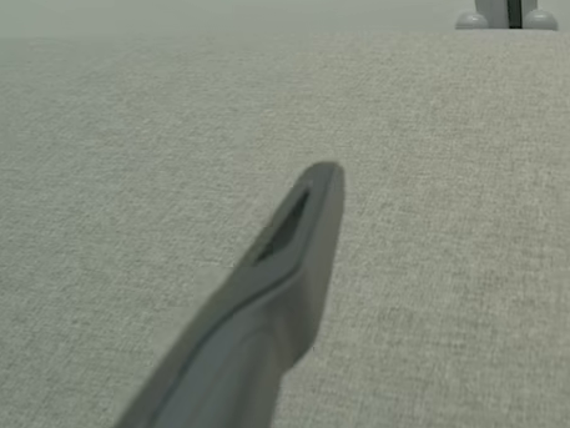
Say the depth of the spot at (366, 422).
17.6 cm.

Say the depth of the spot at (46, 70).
46.9 cm.

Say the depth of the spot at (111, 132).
35.3 cm.

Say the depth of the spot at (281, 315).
8.5 cm.

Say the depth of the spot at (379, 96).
31.3 cm.

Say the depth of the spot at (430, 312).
19.5 cm.

